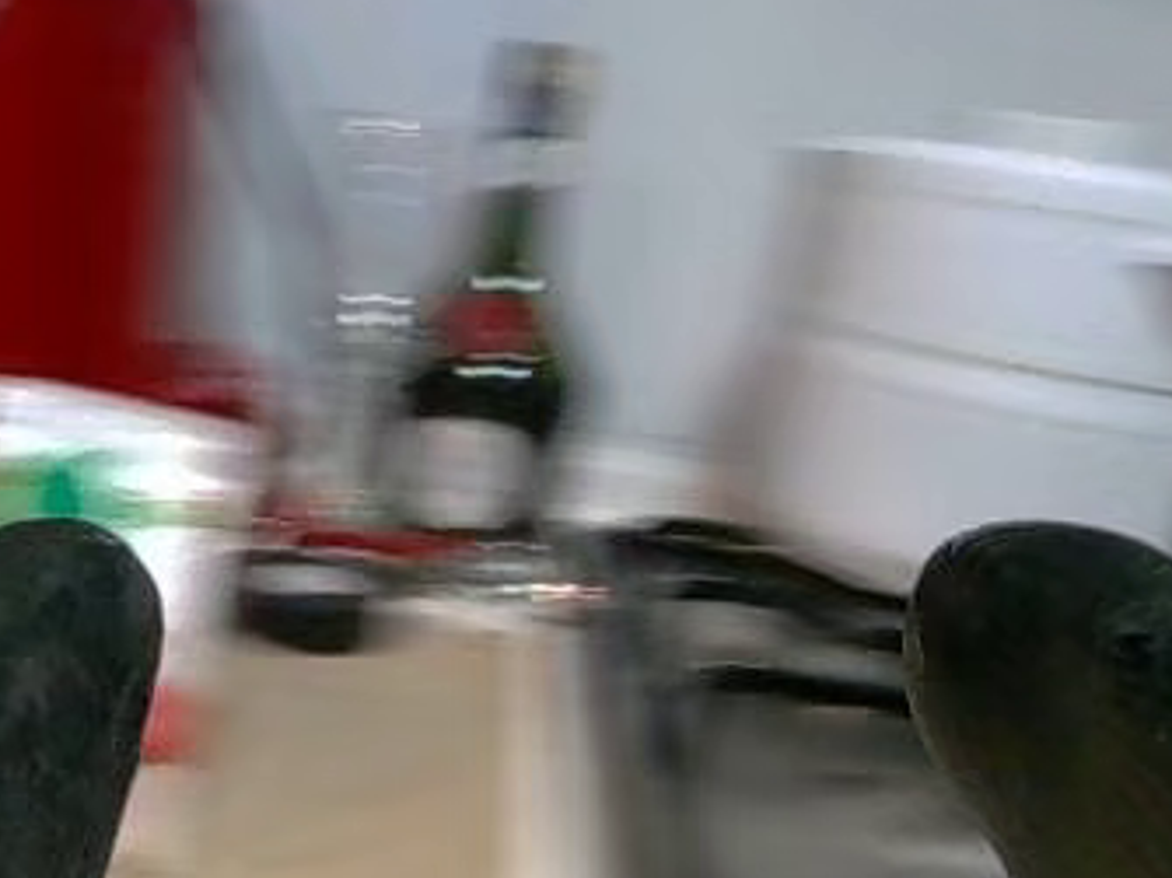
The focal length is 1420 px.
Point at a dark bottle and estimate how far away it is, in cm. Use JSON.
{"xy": [484, 393], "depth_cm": 65.1}
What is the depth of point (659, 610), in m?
0.562
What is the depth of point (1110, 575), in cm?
8.3
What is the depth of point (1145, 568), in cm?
8.3
